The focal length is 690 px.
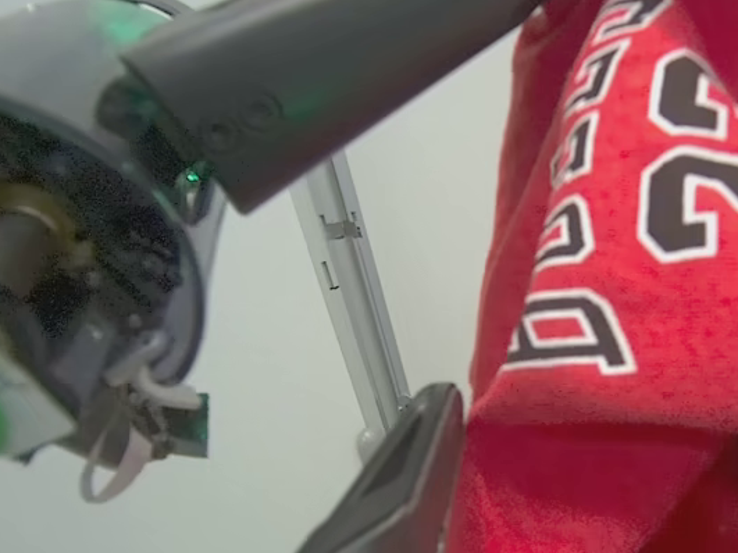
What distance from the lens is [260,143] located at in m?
0.11

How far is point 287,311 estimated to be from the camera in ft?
2.61

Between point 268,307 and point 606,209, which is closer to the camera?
point 606,209

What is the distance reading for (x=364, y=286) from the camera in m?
0.92

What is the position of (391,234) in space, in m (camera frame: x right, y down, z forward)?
(0.030, -0.052, 0.888)

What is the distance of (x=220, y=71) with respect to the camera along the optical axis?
104 mm

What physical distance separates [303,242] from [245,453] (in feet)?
0.78

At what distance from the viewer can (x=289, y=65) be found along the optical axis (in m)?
0.10

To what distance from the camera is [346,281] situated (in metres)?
0.88

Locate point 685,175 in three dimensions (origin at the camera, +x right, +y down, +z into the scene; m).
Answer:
(0.040, -0.014, 0.083)

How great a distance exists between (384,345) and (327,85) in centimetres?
84.4

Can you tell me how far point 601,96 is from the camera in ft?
0.31

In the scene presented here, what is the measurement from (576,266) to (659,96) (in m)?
0.03

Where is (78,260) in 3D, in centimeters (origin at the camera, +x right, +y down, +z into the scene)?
(-4.1, -0.2, 11.7)

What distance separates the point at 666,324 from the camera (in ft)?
0.26

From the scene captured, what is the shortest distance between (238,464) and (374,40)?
69.9 centimetres

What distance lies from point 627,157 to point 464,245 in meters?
0.73

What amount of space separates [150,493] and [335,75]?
0.65m

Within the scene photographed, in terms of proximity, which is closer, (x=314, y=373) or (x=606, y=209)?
(x=606, y=209)

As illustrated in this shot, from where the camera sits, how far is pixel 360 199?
902mm

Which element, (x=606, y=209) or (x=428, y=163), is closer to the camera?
(x=606, y=209)
